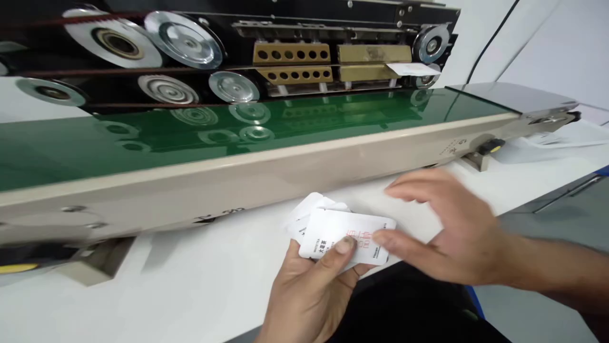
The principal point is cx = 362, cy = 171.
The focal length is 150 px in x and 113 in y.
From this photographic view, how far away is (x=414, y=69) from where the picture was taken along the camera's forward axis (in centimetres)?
20.6

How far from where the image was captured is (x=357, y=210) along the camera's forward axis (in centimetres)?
24.2

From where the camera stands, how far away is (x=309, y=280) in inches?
4.74

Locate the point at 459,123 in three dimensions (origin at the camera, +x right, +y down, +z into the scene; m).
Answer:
(0.122, -0.081, 0.191)

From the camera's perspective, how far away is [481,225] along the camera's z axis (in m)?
0.10

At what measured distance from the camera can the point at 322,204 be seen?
158 millimetres

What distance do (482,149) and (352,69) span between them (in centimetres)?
25.7

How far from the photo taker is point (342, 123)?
290 mm

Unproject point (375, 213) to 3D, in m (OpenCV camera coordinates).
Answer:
(0.019, 0.089, 0.244)

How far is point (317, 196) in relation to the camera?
0.16m

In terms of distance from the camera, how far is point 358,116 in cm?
29.0

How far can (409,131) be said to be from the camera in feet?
0.55

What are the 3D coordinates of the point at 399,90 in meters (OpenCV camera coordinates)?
(0.067, -0.198, 0.280)

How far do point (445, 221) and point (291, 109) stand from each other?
0.918 feet
